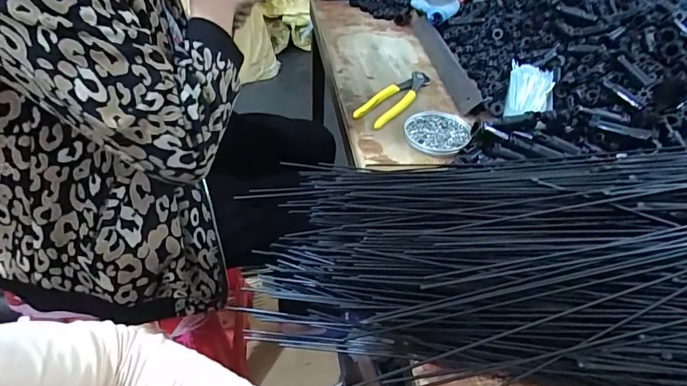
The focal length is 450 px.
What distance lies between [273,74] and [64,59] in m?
1.71

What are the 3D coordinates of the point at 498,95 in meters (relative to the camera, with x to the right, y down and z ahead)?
(0.231, -0.146, 0.667)

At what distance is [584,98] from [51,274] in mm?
773

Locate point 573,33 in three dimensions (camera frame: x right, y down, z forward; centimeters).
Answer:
(36.0, -24.9, 70.0)

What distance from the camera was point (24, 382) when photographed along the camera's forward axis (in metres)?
0.26

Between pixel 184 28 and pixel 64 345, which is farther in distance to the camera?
pixel 184 28

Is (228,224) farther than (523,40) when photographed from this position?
No

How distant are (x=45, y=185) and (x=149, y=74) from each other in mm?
221

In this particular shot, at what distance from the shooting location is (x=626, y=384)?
0.34m

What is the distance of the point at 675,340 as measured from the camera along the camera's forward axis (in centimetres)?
34.0

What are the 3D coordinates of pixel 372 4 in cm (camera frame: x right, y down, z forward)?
(5.9, -38.8, 92.5)

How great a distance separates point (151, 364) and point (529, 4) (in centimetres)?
78.3

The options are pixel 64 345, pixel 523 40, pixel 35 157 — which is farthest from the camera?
pixel 523 40

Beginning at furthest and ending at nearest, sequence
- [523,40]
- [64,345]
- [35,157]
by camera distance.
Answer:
[523,40], [35,157], [64,345]

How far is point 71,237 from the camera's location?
0.60 metres

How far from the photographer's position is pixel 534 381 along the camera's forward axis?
36.4cm

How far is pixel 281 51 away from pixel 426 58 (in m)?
1.65

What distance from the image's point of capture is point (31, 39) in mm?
421

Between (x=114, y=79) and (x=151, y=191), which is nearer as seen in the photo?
(x=114, y=79)

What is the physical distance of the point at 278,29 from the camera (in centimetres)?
215.9

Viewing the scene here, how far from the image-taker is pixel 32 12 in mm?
414

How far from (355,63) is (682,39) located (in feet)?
1.56

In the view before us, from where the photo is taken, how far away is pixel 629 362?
0.34 metres
